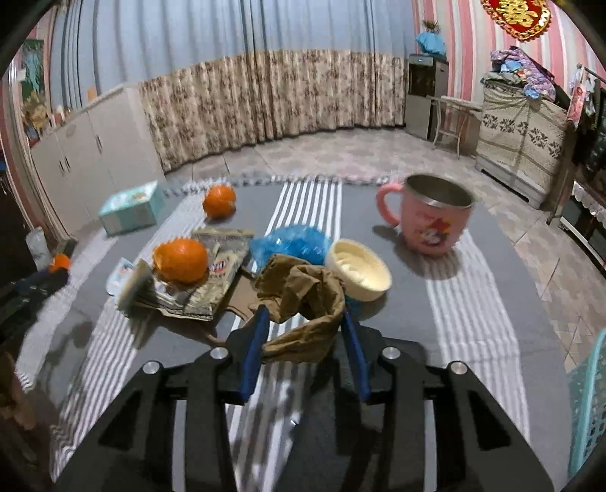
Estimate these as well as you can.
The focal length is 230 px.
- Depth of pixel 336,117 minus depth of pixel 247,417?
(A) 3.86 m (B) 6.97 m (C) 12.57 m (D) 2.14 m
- D
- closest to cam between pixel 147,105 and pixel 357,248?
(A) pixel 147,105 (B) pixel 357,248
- B
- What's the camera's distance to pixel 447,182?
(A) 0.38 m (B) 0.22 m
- B
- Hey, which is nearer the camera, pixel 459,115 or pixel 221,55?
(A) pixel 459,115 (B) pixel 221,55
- B
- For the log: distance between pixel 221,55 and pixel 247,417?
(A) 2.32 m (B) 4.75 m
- A
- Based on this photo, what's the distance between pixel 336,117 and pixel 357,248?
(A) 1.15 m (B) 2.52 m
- B
